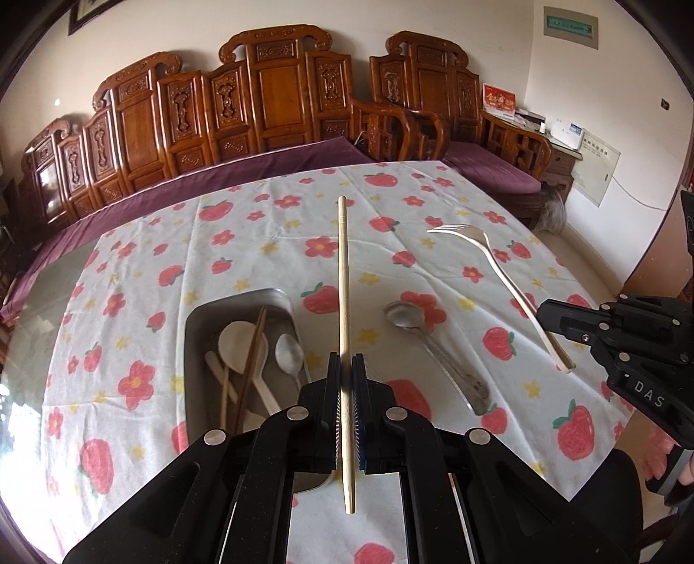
<question>in the picture how much farther away the spot at (242, 145) is than the steel tray at (195, 321)
Use centimeters.</question>
<answer>75.0 centimetres.</answer>
<question>Which is nearer to the camera, would you say: the spot at (238, 459) or the metal spoon at (289, 354)?</question>
<answer>The spot at (238, 459).</answer>
<question>Depth to the spot at (252, 234), please. Use centimeters.</question>
<answer>43.8 centimetres.</answer>
<question>Tell me how far it is between the metal spoon at (289, 354) and the steel tray at (195, 321). Use centimeters.</question>
<answer>11.3 centimetres.</answer>
<question>Give me the range from the camera to the spot at (528, 129). Use centimeters.</question>
<answer>101.3 centimetres.</answer>
<question>Find which of the spot at (473, 305) and the spot at (329, 162) lies farther from the camera.</question>
<answer>The spot at (329, 162).</answer>
